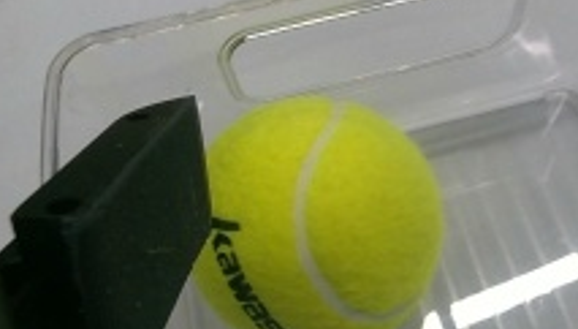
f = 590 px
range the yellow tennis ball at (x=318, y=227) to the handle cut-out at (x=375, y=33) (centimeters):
12.2
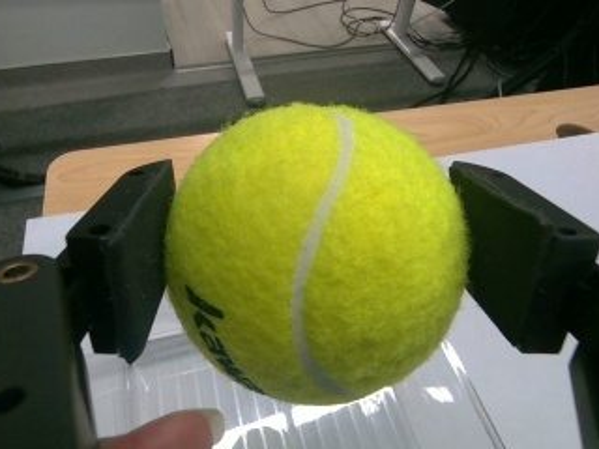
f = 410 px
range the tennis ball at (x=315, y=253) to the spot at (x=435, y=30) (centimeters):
231.8
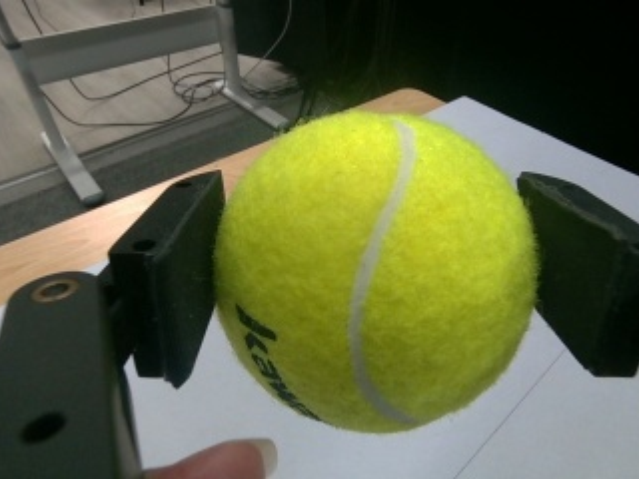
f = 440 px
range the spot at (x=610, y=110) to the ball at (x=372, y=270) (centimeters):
127.2
